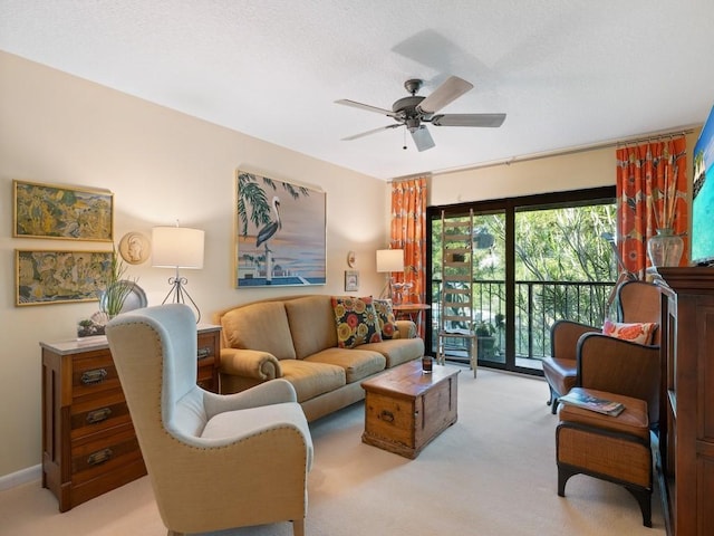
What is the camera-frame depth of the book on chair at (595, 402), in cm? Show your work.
Edges: (563, 395), (623, 411)
Real span parallel to the image plane ≈ 34.9 cm
Span in pixels = √((623 − 563)² + (411 − 395)²) = 62 px
Focal length ≈ 360 px
Distance = focal length × real span ÷ span in pixels = 360 × 34.9 ÷ 62 = 202.6 cm
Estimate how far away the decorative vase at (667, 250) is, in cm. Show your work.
Edges: (665, 228), (665, 267)
Real span parallel to the image plane ≈ 25.9 cm
Span in pixels = 267 − 228 = 39 px
Distance = focal length × real span ÷ span in pixels = 360 × 25.9 ÷ 39 = 239.1 cm
